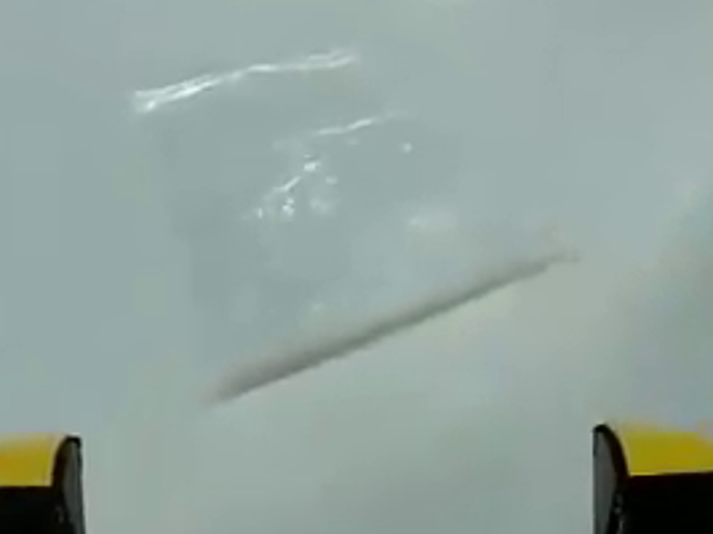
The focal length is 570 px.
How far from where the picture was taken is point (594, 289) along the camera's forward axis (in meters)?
0.259

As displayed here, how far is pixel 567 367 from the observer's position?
0.752ft

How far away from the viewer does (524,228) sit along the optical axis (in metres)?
0.285

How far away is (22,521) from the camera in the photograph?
0.238ft

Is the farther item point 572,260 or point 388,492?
point 572,260

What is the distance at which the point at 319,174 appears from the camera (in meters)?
0.304

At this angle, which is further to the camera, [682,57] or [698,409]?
[682,57]

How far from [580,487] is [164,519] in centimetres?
15.1

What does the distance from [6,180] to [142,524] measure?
0.222 meters

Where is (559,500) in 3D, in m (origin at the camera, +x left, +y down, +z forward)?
(-0.076, 0.090, 0.190)

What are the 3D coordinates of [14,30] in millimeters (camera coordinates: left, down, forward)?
(320, -210, 422)

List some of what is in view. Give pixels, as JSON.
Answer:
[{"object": "clear plastic zip bag", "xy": [316, 204]}]

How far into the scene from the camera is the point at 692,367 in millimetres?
229

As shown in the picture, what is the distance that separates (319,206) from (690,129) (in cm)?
29.1

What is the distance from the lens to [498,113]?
35.7 centimetres

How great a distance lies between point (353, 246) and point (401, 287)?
1.27 inches

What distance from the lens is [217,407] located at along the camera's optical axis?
21.0 cm

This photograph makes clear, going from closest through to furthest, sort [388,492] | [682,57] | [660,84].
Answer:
[388,492] < [660,84] < [682,57]
